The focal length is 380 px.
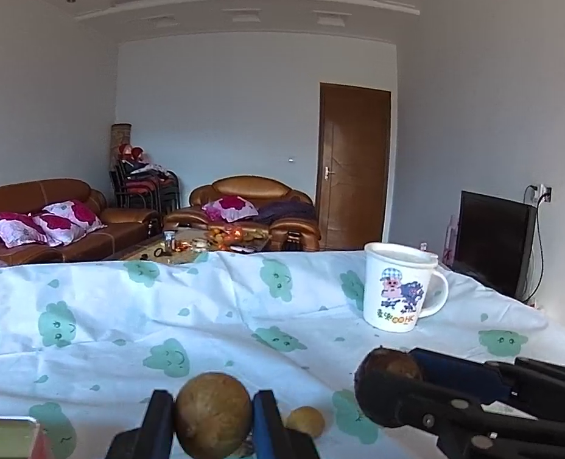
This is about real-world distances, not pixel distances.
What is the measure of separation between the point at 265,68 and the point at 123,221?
2555mm

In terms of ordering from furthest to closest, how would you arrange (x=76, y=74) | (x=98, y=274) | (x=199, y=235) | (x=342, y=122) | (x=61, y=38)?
(x=342, y=122) → (x=76, y=74) → (x=61, y=38) → (x=199, y=235) → (x=98, y=274)

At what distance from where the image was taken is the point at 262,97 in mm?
4393

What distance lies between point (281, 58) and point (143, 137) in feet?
6.62

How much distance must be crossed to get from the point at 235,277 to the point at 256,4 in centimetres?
397.8

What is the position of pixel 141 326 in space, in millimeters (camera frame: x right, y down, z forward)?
(-157, 106, 384)

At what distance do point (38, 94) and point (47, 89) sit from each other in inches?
6.28

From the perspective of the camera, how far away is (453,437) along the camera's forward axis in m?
0.10

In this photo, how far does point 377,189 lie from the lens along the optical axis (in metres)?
4.50

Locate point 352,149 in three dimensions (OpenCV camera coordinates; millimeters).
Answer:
(871, -991, 4446)

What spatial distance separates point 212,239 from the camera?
230.3 cm

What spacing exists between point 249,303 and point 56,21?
162.14 inches

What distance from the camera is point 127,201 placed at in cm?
401.3

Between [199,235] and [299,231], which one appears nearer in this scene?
[199,235]

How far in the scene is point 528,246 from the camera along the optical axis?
4.560 ft

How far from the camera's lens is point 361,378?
0.15 m

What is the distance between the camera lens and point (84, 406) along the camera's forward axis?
23.0cm

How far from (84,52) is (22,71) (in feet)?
3.79

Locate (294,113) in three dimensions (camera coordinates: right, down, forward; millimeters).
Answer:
(190, -1419, 4408)

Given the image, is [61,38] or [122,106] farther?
[122,106]

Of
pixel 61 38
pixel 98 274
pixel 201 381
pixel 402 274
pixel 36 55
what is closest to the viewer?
pixel 201 381

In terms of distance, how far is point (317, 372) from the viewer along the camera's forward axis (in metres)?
0.33

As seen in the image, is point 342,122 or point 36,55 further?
point 342,122
